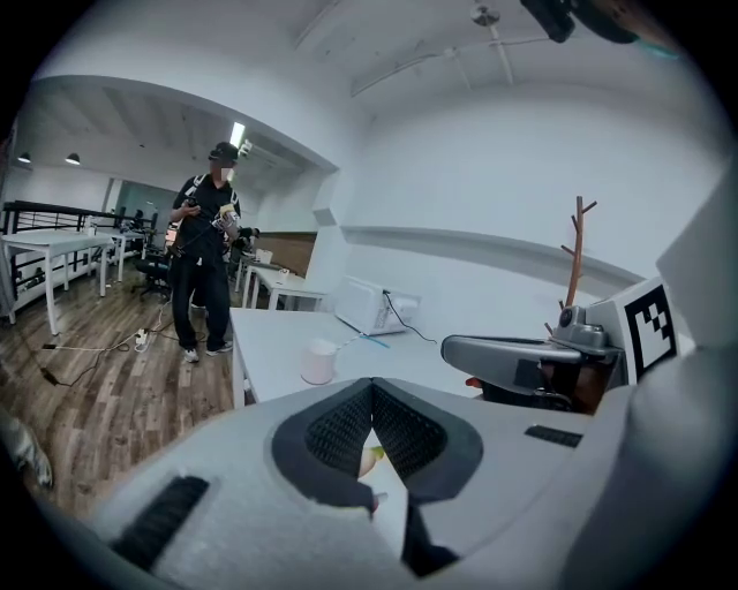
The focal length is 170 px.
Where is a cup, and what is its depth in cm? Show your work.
Pixel: (319, 361)
Opposite edges: (302, 358), (334, 364)
Size in pixels = √((334 − 302)² + (364 − 358)²) = 33 px
Actual size ≈ 7.8 cm
Distance = focal length × actual size ÷ size in pixels = 170 × 7.8 ÷ 33 = 40.2 cm
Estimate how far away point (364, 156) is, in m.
1.766
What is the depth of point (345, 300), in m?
0.938
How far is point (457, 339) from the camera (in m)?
0.138
